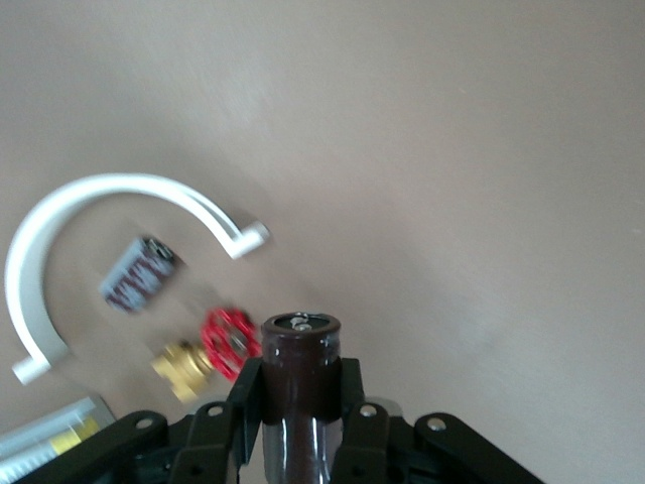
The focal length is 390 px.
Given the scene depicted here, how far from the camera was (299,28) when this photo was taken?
0.851ft

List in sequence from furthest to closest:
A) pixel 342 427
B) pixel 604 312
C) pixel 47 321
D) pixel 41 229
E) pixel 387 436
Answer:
pixel 604 312 → pixel 47 321 → pixel 41 229 → pixel 342 427 → pixel 387 436

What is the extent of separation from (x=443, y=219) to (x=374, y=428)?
0.684ft

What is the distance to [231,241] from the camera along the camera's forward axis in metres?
0.258

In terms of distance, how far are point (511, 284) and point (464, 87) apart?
15.3 centimetres

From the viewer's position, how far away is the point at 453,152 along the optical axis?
0.282 meters

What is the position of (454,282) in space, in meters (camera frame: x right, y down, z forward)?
(0.099, 0.028, 0.301)

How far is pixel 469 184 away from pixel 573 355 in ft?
0.562

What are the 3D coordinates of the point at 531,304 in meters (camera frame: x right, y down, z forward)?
(0.163, 0.046, 0.308)

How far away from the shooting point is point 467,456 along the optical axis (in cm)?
9.6

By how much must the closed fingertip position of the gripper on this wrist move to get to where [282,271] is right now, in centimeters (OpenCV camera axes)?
(-2.2, -4.3, 12.6)

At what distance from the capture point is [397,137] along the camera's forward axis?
0.910 feet

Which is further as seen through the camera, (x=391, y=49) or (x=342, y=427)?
(x=391, y=49)

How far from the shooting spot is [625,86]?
0.920ft

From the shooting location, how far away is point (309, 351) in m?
0.134

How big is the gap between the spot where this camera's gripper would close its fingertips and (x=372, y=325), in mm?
146

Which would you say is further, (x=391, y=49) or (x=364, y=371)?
(x=364, y=371)

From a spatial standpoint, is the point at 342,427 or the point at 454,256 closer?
the point at 342,427

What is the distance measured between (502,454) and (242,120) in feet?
0.796

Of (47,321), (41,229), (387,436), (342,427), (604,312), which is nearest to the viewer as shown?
(387,436)

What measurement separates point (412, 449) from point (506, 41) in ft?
0.904

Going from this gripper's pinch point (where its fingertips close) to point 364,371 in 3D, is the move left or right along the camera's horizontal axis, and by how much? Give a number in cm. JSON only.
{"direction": "right", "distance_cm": 4.1}

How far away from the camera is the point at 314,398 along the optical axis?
135 millimetres

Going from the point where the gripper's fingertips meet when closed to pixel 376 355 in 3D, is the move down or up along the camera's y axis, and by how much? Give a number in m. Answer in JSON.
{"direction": "down", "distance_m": 0.024}

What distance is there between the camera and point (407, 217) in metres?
0.289

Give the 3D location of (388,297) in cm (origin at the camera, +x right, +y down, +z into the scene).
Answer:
(4.8, 4.0, 30.0)

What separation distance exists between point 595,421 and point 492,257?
17.9 centimetres
